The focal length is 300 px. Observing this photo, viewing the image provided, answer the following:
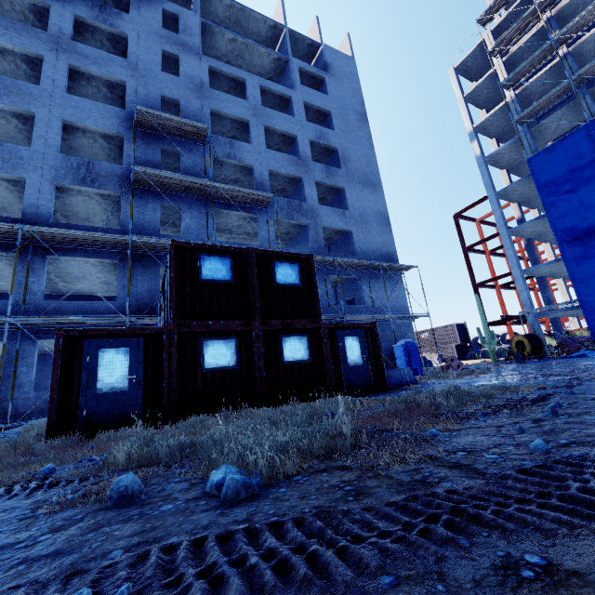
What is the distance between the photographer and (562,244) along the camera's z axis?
22.4 m

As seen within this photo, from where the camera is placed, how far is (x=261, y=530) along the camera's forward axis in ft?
5.68

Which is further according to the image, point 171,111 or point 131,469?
point 171,111

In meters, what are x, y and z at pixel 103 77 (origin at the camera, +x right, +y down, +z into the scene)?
(-11.82, -13.41, 18.14)

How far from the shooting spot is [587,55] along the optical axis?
24391 mm

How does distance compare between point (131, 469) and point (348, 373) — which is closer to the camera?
point (131, 469)

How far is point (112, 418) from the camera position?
7.02m

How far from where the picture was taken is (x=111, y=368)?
7305 mm

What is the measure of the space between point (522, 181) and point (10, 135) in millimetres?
38114

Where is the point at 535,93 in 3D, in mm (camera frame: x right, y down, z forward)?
(21907, -18820, 27438)

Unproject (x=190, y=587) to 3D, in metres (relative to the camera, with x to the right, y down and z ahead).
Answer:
(-0.48, 1.30, 1.33)

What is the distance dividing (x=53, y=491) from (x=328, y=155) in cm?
2920

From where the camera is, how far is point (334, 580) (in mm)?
1282

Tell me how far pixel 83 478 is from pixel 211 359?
4.93 metres

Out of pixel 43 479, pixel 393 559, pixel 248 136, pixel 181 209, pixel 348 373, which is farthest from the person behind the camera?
pixel 248 136

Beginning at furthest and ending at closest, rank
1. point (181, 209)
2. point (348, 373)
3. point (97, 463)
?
point (181, 209)
point (348, 373)
point (97, 463)

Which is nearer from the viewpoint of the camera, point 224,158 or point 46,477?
point 46,477

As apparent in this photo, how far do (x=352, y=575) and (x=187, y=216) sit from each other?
62.1ft

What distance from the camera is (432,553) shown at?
136cm

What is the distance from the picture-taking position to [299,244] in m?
24.2

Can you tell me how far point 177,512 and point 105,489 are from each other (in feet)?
4.25

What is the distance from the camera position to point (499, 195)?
1132 inches

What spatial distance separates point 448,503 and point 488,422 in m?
2.83
